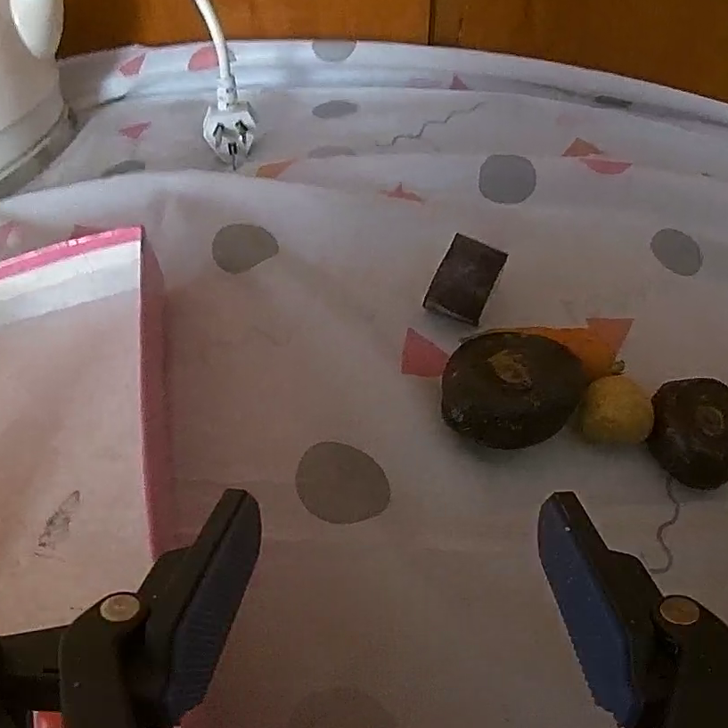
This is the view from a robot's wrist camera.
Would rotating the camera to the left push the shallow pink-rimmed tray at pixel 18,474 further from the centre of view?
No.
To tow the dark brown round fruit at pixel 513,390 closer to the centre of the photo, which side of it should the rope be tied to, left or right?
Left.
